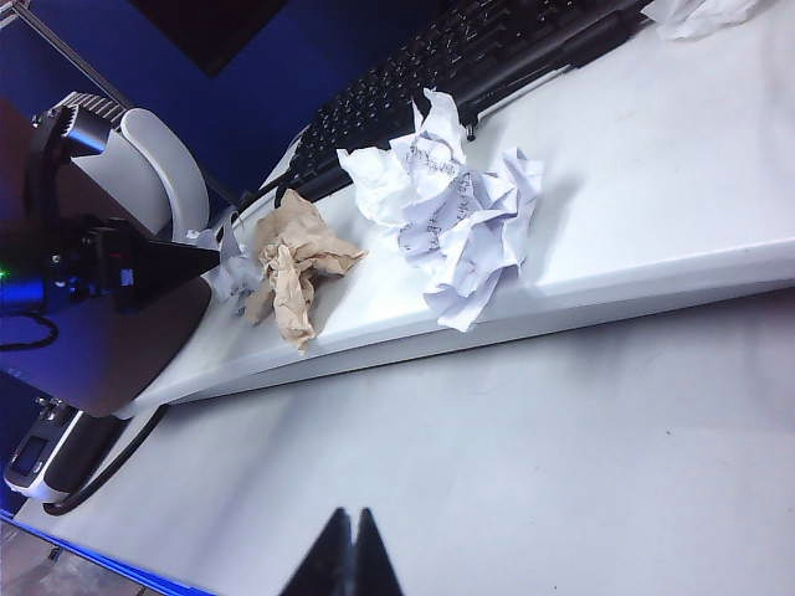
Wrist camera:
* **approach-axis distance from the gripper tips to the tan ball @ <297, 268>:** 246 mm
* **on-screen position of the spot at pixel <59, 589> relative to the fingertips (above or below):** Below
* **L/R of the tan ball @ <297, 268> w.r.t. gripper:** Left
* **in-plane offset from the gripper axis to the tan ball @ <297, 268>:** 63 mm left, 88 mm down
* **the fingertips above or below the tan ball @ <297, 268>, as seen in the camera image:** Below
